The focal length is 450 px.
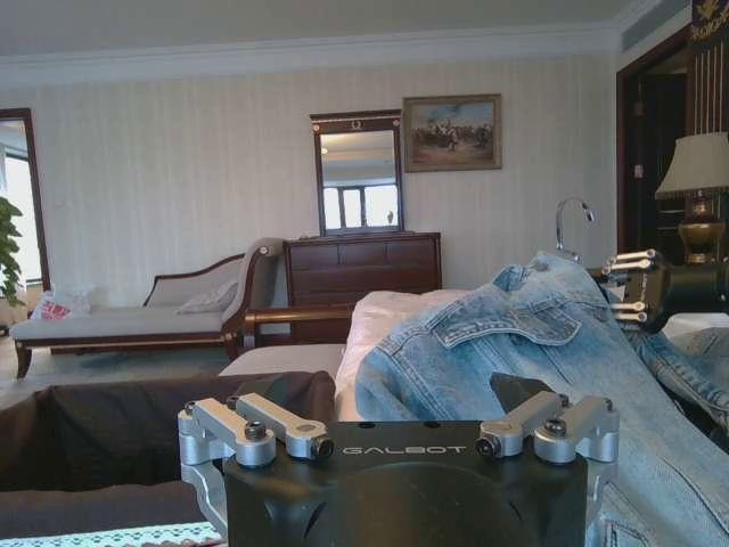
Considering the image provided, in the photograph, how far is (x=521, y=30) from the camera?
360.2 cm

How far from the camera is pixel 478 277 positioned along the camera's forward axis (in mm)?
3735

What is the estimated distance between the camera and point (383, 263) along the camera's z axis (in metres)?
3.276

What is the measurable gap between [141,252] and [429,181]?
245.2 cm

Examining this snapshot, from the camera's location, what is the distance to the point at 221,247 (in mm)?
3711

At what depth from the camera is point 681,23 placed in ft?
9.528

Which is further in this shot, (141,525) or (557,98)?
(557,98)

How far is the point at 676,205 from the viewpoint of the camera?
3.439 meters

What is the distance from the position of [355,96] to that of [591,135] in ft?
6.415

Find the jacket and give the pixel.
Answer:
(501, 342)

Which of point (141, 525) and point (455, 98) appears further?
point (455, 98)

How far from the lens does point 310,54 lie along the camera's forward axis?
357.3cm

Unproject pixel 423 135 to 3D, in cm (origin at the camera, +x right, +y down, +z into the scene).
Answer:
(46.0, -116.5, 364.1)

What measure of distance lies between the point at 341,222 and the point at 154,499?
336.7 centimetres

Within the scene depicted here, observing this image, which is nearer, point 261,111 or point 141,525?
point 141,525

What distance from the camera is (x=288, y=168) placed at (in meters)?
3.656

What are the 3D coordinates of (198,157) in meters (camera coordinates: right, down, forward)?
(-1.366, -0.985, 3.649)

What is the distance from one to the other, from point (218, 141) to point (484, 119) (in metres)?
2.174
